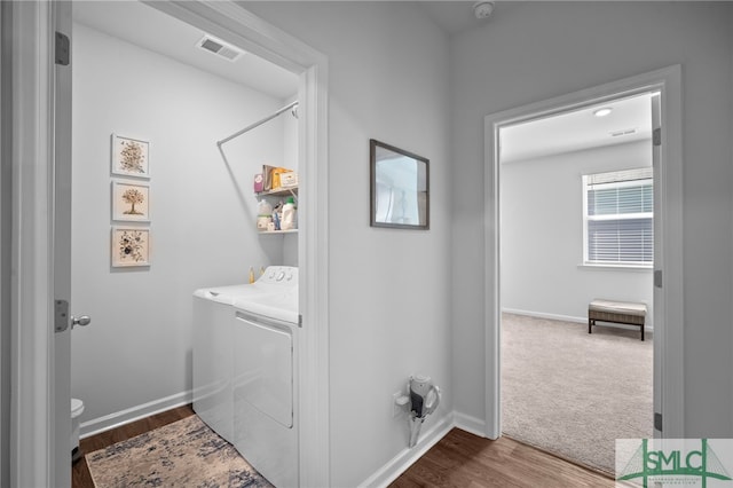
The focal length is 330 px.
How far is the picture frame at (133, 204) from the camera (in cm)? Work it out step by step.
Edge pixels: (130, 182), (130, 221)
True size ≈ 28.1 cm
Size in pixels = 221 - 182 = 39 px
Distance = focal length · true size / size in pixels = 330 · 28.1 / 39 = 237.8 cm
